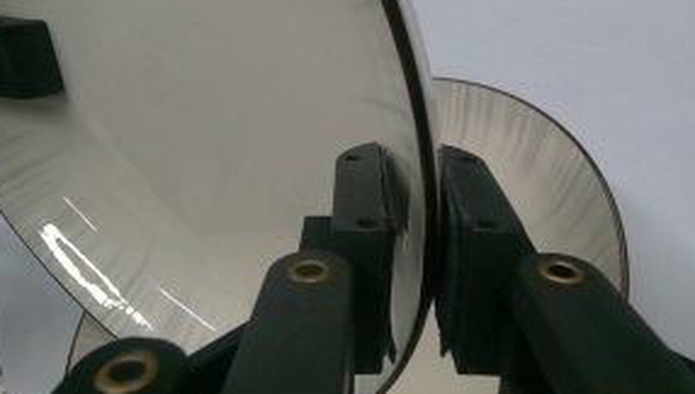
Report the depth value at pixel (407, 130). Answer in a sentence.
Answer: Pixel (407, 130) lies at roughly 9.8 centimetres from the camera.
Work out how far the plate at pixel (188, 69) is from the camera's viewpoint. Answer in a sentence.
Answer: The camera depth at the plate at pixel (188, 69) is 14.8 centimetres.
Check whether pixel (584, 115) lies at a greater depth than pixel (251, 268). (Y/N)
Answer: Y.
Relative to the camera, is pixel (557, 234) nearer than pixel (674, 181)? (Y/N)
Answer: Y.
